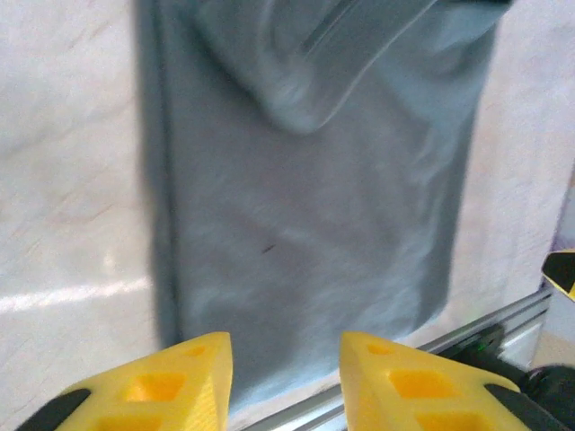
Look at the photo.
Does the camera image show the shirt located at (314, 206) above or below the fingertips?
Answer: Above.
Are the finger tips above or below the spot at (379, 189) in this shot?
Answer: Below.
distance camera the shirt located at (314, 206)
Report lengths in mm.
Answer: Approx. 198 mm.
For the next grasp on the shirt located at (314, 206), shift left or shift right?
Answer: Right.
